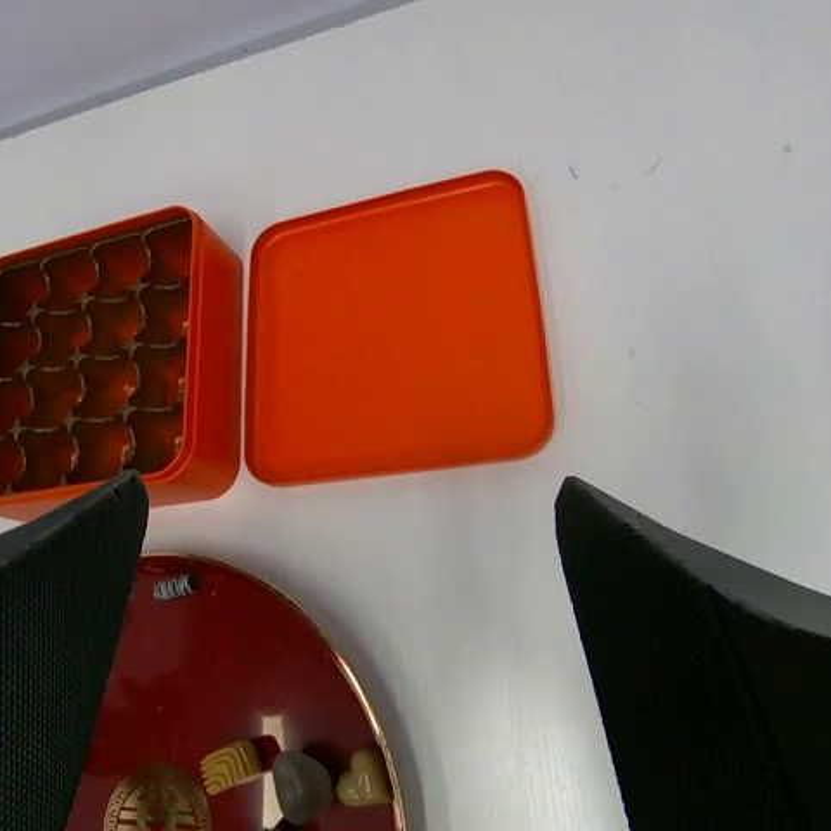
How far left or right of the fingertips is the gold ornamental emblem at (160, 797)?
10.9 cm left
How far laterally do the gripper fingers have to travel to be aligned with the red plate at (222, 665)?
7.7 cm left
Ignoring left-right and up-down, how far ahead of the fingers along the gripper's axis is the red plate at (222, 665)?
About 5.5 cm
